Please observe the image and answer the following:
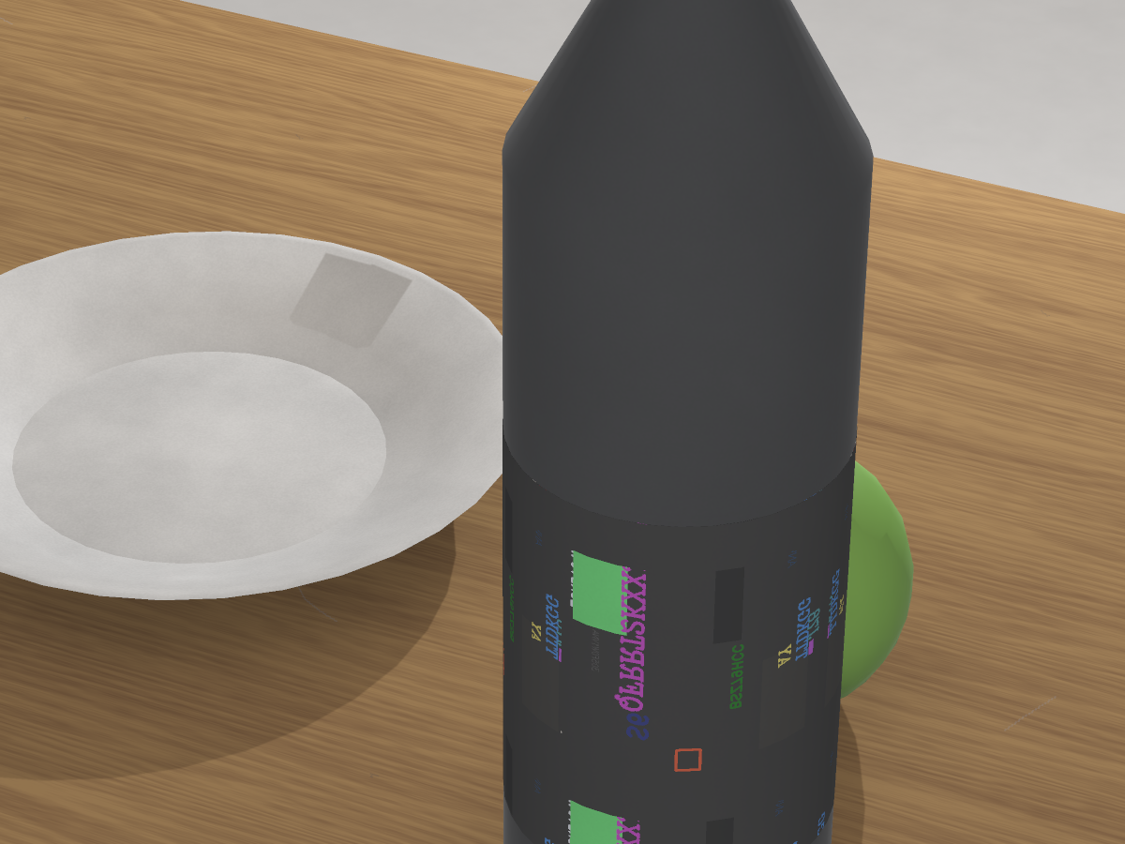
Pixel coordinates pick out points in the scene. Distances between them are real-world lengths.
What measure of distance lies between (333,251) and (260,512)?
0.126 metres

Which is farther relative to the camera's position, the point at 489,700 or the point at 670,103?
the point at 489,700

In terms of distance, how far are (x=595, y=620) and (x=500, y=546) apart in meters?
0.236

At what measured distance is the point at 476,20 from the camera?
2.857m

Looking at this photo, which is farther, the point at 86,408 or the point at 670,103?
the point at 86,408

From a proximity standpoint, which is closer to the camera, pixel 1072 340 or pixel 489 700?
pixel 489 700

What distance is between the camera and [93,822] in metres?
1.051

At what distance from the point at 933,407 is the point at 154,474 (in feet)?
0.827

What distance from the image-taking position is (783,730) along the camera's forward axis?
0.950 meters

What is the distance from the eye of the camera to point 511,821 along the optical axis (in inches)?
39.15

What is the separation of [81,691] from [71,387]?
15.4 centimetres

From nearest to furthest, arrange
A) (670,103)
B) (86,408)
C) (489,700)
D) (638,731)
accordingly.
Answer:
(670,103) < (638,731) < (489,700) < (86,408)

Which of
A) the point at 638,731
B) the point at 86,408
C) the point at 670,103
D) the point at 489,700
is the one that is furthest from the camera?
the point at 86,408

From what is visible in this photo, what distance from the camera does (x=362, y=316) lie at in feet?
4.076

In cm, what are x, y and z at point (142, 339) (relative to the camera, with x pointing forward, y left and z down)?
(124.3, 13.8, -2.7)

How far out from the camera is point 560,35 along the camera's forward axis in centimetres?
283.8

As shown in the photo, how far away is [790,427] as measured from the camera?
2.943 feet

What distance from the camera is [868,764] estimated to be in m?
1.074

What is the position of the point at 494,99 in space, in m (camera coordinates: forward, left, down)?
(1.391, 0.025, -0.118)

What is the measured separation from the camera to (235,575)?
3.702ft

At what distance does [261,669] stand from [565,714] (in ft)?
0.602

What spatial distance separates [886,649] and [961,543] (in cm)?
10.2

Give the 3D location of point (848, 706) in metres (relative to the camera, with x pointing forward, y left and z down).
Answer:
(1.096, -0.083, 0.082)
